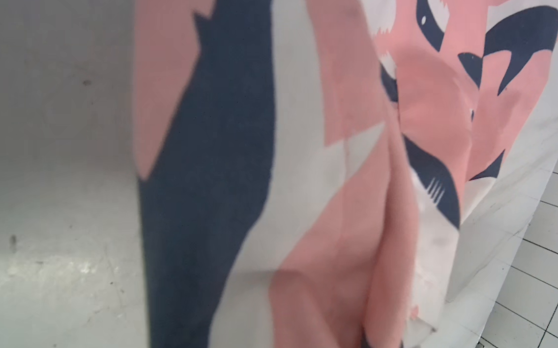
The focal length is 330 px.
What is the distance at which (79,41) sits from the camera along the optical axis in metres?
0.107

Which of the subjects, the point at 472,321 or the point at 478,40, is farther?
the point at 472,321

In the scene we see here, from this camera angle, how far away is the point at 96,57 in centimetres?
11.1

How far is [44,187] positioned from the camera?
11.2cm

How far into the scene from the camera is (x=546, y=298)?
57.7 centimetres

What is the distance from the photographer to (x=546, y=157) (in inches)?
20.63

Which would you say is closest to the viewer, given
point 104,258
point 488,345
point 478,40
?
point 104,258

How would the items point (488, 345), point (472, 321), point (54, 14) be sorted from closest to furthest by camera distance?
point (54, 14) → point (472, 321) → point (488, 345)

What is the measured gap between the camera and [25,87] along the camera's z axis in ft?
0.338

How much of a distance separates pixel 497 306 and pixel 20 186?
2.610 feet

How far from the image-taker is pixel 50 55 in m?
0.104

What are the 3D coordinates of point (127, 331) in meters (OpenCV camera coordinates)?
(-0.064, 0.063, 0.145)

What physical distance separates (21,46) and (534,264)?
792 millimetres

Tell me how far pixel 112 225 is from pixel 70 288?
0.99 inches

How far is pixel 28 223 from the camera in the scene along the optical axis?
11.2cm

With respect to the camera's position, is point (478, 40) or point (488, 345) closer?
point (478, 40)

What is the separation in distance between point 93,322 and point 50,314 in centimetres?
1.5

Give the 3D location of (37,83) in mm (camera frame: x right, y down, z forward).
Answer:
(-68, -24, 104)

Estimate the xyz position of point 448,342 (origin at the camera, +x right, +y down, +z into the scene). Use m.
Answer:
(0.285, 0.264, 0.509)

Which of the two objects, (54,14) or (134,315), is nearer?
(54,14)

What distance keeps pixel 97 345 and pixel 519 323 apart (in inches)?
29.95

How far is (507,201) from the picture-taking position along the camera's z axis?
45.7 centimetres
